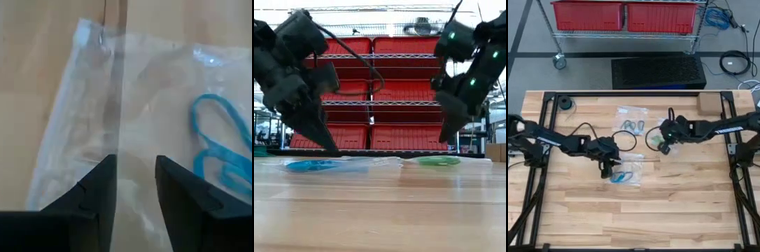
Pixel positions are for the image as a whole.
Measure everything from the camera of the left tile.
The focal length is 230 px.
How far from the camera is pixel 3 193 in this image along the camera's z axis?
0.122m

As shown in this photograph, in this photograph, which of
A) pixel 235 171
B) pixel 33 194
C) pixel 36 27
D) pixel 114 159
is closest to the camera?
pixel 114 159

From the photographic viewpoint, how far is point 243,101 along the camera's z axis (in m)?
0.168

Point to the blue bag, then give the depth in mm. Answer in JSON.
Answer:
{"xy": [171, 133], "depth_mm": 151}

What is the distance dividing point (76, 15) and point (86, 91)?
0.068m

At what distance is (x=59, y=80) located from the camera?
6.04 inches

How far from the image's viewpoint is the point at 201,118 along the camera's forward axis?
158 mm

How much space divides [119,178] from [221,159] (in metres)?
0.068

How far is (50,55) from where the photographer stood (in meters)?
0.160

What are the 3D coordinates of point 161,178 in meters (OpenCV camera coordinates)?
(0.014, 0.021, 0.091)

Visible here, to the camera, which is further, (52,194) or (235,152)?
(235,152)

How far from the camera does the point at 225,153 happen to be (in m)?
0.150

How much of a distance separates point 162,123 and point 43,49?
3.91 inches

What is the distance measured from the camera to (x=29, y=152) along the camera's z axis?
0.436 feet

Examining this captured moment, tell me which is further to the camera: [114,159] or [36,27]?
[36,27]

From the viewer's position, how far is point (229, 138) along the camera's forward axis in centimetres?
15.5

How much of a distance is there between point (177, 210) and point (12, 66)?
0.461ft

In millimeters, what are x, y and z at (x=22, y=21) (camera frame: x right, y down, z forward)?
(-78, -79, 167)
